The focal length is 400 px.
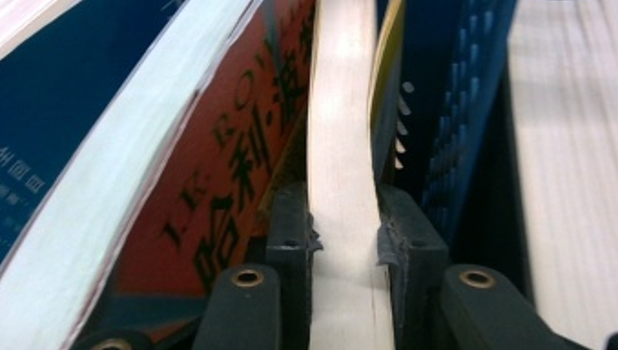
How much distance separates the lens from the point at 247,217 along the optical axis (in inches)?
3.70

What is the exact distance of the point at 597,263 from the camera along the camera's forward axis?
0.09m

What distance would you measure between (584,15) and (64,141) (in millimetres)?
177

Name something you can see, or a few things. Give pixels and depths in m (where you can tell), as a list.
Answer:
- thin yellow-covered book (341, 154)
- red-covered book (228, 154): 0.097 m

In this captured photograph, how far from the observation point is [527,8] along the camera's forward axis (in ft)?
0.47

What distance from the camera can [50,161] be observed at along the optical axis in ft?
0.39

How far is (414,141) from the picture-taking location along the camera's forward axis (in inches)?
10.33

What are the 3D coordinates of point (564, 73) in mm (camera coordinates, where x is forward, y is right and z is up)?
(123, 78, 31)

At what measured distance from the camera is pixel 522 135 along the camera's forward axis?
4.31 inches

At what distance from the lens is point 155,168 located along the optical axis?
71 mm

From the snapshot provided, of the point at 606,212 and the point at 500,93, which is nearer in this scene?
the point at 606,212

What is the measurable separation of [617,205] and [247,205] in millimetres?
88

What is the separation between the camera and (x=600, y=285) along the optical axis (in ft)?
0.28

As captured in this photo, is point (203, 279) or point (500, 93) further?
point (500, 93)

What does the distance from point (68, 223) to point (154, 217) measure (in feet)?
0.04

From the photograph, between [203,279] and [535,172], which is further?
[535,172]

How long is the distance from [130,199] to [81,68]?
0.08 m

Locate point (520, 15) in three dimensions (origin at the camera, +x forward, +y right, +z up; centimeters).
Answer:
(14.2, 7.5, 5.6)
